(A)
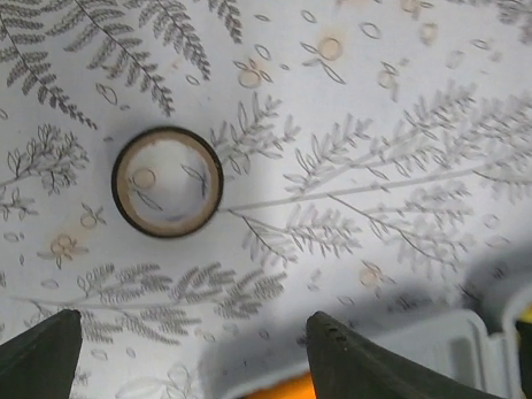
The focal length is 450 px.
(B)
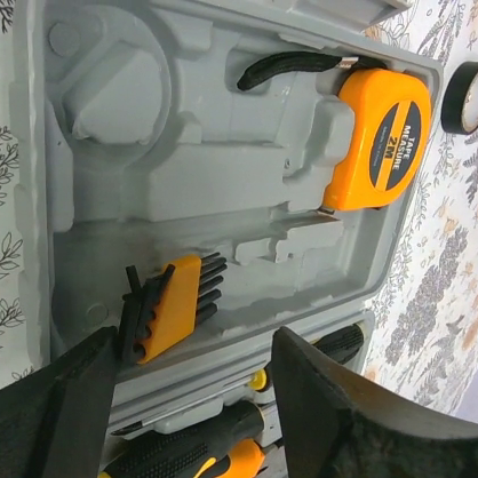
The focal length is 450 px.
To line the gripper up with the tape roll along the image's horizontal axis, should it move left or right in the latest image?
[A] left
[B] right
[B]
